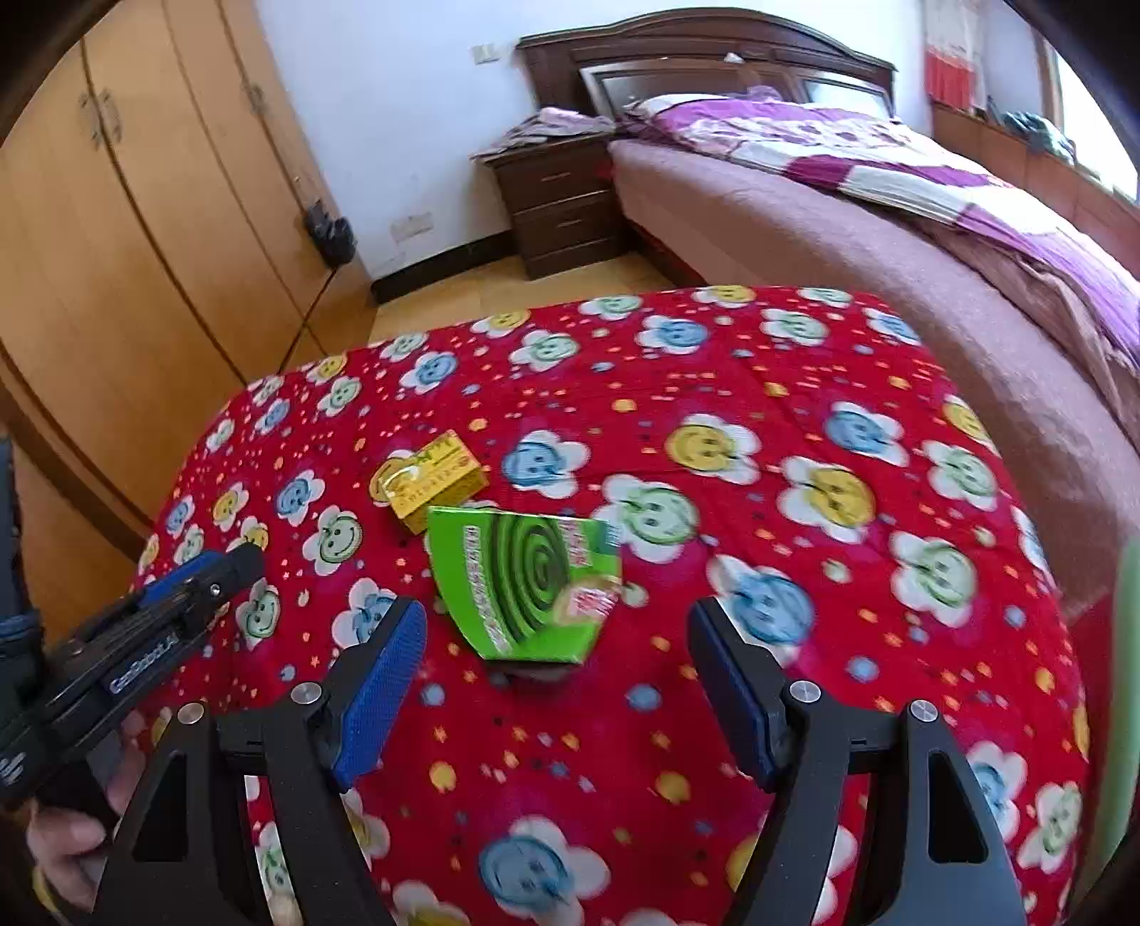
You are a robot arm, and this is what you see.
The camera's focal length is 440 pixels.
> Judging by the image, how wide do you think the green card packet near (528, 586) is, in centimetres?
About 6.3 centimetres across.
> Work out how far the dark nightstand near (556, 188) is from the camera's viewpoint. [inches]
Roughly 51.1 inches.
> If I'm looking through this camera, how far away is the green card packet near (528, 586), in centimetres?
14.5 centimetres or so.
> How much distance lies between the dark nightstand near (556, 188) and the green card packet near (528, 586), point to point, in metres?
My estimate is 1.585 metres.
